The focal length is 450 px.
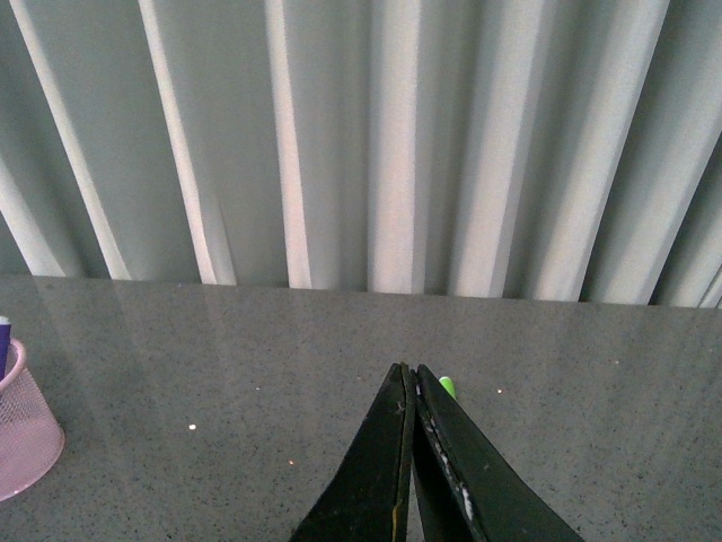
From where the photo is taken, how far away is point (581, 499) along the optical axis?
1.141 feet

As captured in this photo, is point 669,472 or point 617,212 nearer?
point 669,472

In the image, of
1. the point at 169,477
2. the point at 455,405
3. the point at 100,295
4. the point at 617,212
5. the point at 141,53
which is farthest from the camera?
the point at 100,295

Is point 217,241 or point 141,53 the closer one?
point 141,53

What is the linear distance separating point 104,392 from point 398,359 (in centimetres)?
30.3

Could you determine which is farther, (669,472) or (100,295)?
(100,295)

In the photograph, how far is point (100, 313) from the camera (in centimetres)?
56.3

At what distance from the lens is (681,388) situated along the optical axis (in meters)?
0.45

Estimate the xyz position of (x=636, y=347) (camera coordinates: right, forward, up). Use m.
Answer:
(0.316, 0.512, -0.081)

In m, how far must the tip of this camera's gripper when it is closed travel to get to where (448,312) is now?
0.48

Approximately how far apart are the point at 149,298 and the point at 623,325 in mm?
603

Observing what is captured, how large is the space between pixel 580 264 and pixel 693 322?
0.16 meters

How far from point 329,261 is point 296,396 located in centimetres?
22.2

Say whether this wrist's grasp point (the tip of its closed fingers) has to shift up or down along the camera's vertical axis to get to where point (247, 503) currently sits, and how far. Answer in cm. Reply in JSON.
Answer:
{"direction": "down", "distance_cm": 15.2}

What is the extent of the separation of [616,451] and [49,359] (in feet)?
1.90

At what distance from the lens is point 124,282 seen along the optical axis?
2.054ft

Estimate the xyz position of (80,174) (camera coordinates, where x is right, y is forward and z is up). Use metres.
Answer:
(-0.336, 0.533, 0.122)

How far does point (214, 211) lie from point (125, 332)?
18.0cm

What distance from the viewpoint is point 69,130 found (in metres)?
0.50

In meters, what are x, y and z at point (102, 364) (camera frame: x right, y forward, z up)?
(-0.282, 0.484, -0.095)

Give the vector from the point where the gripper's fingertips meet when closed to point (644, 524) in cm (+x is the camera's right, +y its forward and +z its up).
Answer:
(20.2, 23.0, -16.2)

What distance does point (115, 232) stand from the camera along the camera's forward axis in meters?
0.58

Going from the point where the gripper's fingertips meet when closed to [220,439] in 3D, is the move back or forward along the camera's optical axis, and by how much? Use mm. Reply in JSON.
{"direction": "forward", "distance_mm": 297}

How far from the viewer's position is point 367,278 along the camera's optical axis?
64.1cm

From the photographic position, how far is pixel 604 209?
0.56 m

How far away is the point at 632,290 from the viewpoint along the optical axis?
0.58m

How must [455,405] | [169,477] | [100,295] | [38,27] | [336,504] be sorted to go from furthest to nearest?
[100,295], [38,27], [169,477], [455,405], [336,504]
